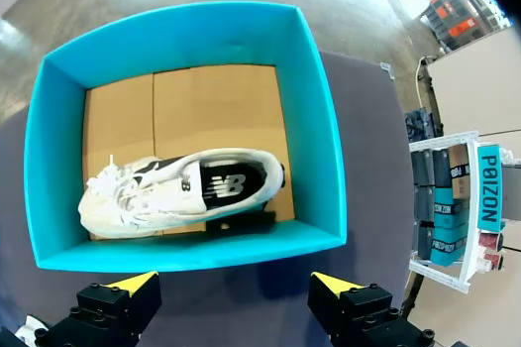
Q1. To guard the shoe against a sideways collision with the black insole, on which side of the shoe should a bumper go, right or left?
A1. right

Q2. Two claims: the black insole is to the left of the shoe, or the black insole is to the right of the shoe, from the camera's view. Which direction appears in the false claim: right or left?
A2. left

